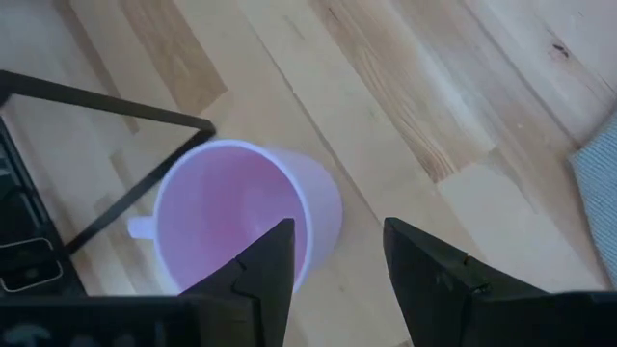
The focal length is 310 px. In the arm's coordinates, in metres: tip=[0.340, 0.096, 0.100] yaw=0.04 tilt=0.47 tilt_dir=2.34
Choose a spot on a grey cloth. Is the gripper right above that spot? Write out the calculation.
Grey cloth: pixel (594, 159)
Spot straight below the gripper: (376, 199)
Gap right in the picture ≈ 0.119 m
Gap up in the picture ≈ 0.026 m
Picture right, in the arm's axes = (cos(yaw), sin(yaw)) = (cos(0.04), sin(0.04)) = (0.999, 0.040)
Picture up, in the arm's axes = (-sin(yaw), cos(yaw)) = (-0.040, 0.999)
Move = gap right * picture right + gap up * picture up = 0.119 * (0.999, 0.040) + 0.026 * (-0.040, 0.999) = (0.118, 0.031) m
Goal = tip + move = (0.340, 0.096) + (0.118, 0.031) = (0.458, 0.127) m
Length of the move = sqrt(0.118^2 + 0.031^2) = 0.122 m
Lined up (within 0.02 m)? 0.122 >= 0.02, so no
